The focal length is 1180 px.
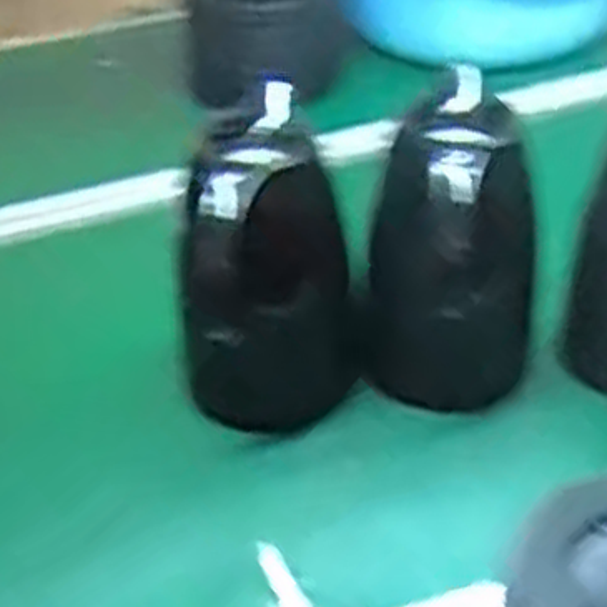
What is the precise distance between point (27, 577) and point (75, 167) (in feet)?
2.01

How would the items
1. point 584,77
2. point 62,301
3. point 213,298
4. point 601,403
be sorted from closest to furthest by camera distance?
point 213,298
point 601,403
point 62,301
point 584,77

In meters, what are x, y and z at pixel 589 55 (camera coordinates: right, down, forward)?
(0.304, -0.261, 1.270)

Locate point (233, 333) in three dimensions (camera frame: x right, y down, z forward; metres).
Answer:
(-0.046, 0.020, 0.774)

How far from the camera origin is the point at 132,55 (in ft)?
4.14

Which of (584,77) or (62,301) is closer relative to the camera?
(62,301)

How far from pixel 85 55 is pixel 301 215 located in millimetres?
564

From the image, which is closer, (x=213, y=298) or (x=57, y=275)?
(x=213, y=298)

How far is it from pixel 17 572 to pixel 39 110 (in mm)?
588

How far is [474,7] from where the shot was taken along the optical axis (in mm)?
1259

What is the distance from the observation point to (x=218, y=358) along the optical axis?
781 mm

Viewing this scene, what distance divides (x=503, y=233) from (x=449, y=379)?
0.396 feet

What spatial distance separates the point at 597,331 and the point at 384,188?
182 mm

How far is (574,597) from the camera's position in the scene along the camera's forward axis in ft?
1.68

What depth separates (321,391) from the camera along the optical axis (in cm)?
84.1

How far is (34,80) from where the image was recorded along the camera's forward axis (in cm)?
119.1

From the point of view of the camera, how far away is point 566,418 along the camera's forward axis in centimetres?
82.4

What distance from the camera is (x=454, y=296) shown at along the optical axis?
0.84m

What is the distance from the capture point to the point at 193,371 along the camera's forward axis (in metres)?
0.80

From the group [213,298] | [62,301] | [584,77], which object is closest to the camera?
[213,298]

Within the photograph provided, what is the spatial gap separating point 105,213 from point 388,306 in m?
0.34

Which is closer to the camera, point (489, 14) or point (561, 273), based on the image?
point (561, 273)

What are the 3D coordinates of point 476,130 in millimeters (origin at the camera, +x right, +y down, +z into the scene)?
(114, -113, 787)
